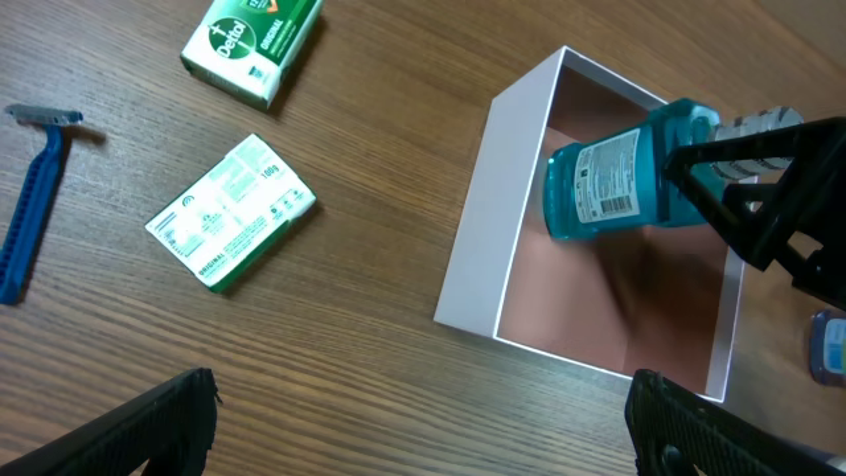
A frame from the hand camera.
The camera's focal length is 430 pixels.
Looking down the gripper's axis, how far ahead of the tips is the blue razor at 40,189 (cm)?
~16.0 cm.
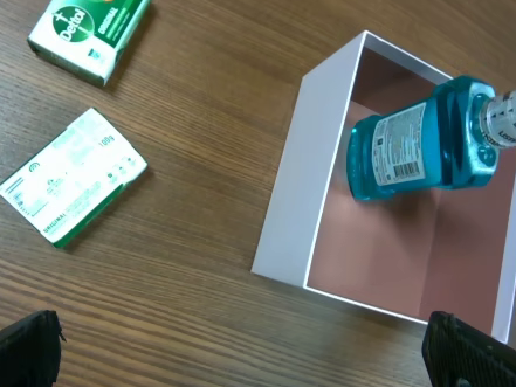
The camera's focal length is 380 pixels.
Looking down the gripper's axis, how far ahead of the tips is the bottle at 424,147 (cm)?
~18.9 cm.
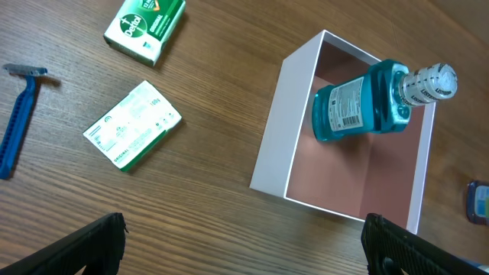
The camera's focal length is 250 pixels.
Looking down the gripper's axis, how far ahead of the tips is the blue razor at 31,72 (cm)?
~17.2 cm.
